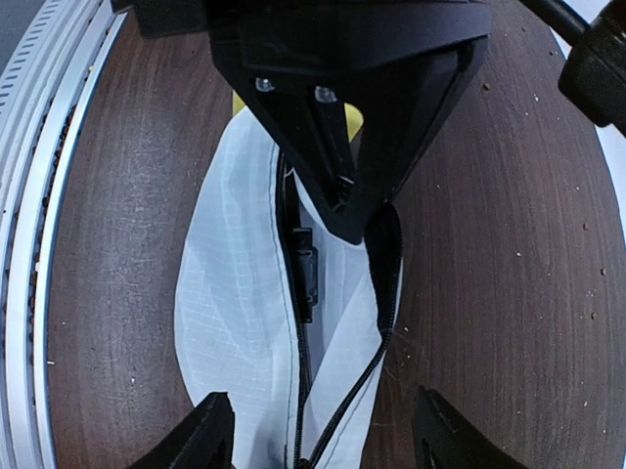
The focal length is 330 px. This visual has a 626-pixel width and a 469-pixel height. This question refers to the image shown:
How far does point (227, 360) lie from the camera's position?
14.2 cm

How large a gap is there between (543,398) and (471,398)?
0.106 m

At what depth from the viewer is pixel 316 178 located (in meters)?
0.108

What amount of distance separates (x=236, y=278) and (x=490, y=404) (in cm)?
25.4

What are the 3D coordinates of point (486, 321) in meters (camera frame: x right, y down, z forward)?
(0.151, 0.080, 0.263)

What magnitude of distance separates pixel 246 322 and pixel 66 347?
0.157m

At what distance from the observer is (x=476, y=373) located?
249mm

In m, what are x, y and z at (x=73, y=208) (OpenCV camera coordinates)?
(-0.186, -0.018, 0.206)

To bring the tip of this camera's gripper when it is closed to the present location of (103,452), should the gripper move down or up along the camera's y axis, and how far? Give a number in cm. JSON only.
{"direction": "down", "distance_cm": 10.4}

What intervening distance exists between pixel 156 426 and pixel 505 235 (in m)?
0.342

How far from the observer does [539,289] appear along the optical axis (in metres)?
0.289

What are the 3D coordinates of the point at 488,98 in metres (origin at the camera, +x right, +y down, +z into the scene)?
(0.205, -0.162, 0.342)

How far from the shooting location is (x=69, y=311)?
18.8 cm

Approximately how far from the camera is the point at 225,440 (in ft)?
0.282

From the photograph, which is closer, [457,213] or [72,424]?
[72,424]

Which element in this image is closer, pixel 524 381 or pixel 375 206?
pixel 375 206

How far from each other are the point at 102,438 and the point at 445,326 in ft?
0.920

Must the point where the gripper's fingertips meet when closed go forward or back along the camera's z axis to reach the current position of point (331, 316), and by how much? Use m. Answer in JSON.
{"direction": "forward", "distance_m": 0.056}

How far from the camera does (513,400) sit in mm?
251

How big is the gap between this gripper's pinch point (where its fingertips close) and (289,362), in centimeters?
5.0

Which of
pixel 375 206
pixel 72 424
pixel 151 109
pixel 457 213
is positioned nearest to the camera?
pixel 375 206

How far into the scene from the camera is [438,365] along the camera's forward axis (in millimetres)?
243

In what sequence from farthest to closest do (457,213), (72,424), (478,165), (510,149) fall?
(510,149) > (478,165) > (457,213) > (72,424)

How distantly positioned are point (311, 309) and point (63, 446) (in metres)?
0.223

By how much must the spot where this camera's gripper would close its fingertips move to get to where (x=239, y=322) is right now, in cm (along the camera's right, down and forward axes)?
(-3.8, -1.3, 5.4)

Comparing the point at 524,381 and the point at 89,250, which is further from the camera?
the point at 524,381

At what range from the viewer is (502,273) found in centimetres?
28.0
